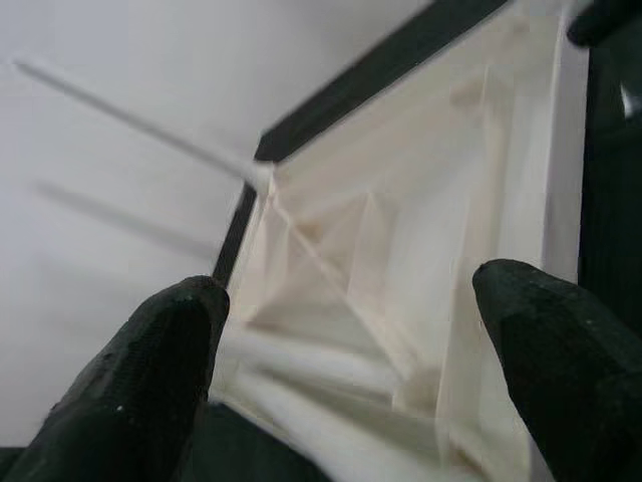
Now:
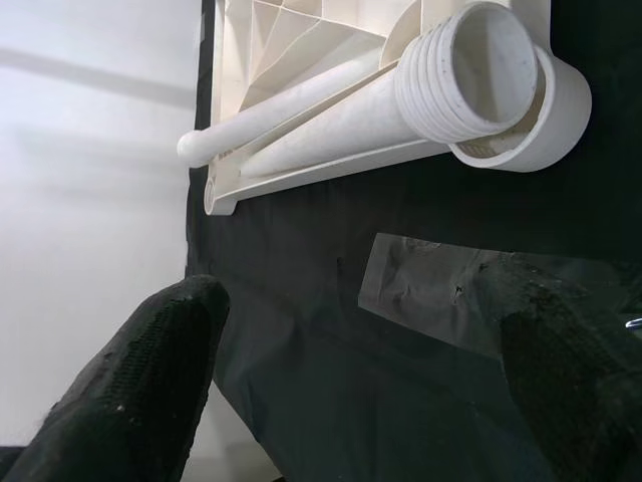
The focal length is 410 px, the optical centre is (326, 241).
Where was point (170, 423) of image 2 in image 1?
on the gripper
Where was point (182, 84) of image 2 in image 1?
[205, 240]
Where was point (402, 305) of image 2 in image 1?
out of view
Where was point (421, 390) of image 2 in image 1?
out of view
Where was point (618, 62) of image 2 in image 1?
out of view
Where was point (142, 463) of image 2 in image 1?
on the gripper
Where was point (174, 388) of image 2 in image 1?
on the gripper
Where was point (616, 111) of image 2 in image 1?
out of view
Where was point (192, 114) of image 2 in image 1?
[207, 268]
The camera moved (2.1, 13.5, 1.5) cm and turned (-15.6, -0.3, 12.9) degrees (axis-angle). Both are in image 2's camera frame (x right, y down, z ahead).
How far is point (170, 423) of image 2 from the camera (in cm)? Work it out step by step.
Match in image 1: it moves with the camera, so can't triangulate
Depth by eye ≈ 6.8 cm
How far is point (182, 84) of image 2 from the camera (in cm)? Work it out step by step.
Match in image 1: (205, 240)
Lens distortion: small
Without the rotation = (205, 240) rotated by (15.6, 0.3, -12.9) degrees = (194, 155)
Parallax in y = 155 - 84 = 71 px
Pixels from centre = 155 - 241 = -86 px
Depth = (focal length * move down - pixels from centre * move ahead) / parallax = (410 * 13.5 - (-86) * 1.5) / 71 = (5535 - (-129)) / 71 = 5664 / 71 = 79.8 cm
